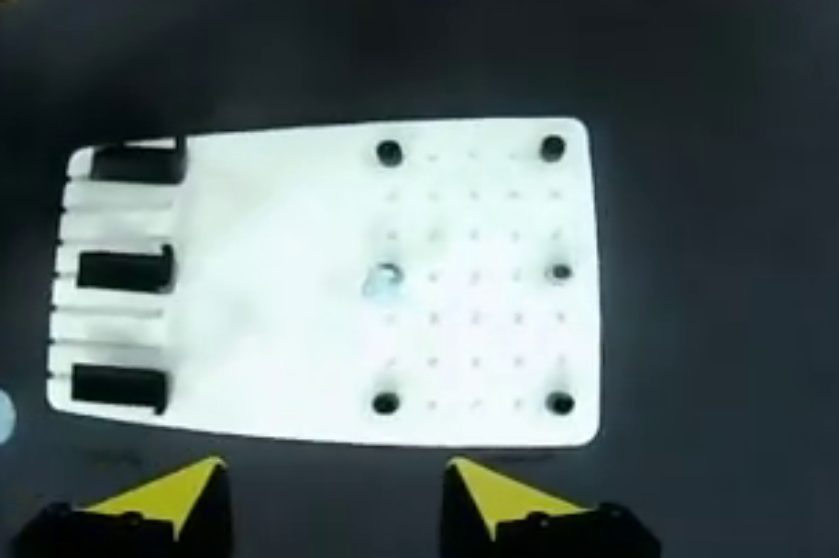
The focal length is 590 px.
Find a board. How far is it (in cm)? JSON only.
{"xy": [452, 364], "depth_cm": 26.5}
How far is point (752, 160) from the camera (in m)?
0.256
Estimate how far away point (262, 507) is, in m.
0.273
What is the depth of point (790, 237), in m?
0.245
